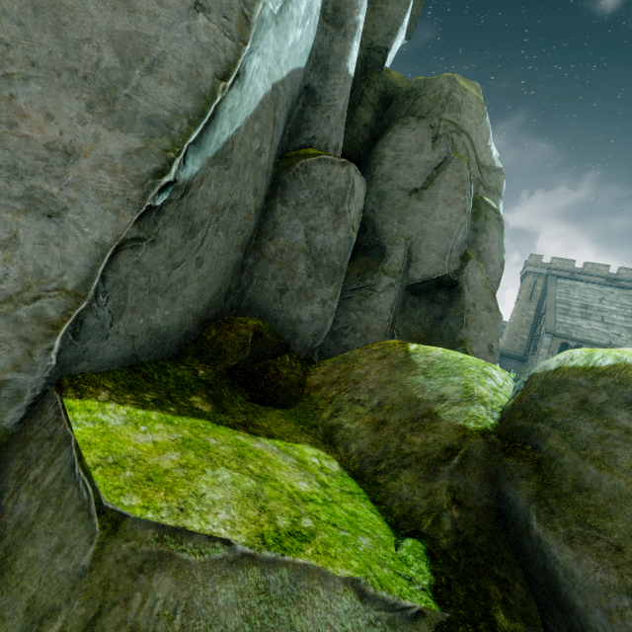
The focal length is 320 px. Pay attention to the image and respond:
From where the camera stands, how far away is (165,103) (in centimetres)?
265

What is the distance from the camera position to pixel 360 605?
1.71 meters

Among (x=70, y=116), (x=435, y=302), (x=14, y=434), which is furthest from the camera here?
(x=435, y=302)

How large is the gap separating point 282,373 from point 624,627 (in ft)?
11.9

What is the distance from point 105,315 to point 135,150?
1379 mm

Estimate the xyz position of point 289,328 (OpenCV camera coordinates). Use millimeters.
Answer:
(-436, 206, 5262)

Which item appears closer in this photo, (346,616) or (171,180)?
(346,616)

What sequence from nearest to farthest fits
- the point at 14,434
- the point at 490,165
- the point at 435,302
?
the point at 14,434, the point at 435,302, the point at 490,165

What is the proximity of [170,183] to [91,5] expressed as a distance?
1389 millimetres

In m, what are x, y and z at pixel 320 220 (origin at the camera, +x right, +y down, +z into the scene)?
(0.07, -1.58, 5.24)

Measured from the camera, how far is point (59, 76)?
2.38 metres

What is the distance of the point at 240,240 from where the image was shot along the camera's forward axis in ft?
13.8

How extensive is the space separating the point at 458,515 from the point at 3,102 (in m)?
4.61

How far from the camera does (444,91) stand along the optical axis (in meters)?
7.67

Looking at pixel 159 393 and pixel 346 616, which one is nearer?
pixel 346 616

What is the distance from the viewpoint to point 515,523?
2.38 metres

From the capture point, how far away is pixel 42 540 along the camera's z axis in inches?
64.0

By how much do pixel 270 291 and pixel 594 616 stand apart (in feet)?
14.7

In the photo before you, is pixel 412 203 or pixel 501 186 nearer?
pixel 412 203

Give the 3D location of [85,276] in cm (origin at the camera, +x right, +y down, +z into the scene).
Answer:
(-180, -31, 247)

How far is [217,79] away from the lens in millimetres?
2844

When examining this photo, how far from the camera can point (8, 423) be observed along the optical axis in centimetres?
225

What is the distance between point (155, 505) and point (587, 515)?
270 centimetres
